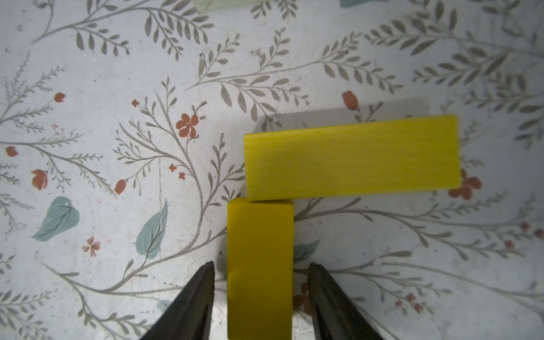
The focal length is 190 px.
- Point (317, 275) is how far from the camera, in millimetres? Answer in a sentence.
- In camera coordinates, point (317, 275) has a depth of 88 millimetres.
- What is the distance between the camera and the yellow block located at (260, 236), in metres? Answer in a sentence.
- In this image, the depth of the yellow block located at (260, 236) is roughly 0.085 metres.
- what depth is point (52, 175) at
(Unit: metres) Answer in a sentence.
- From the lens, point (52, 175) is about 0.112 metres away.
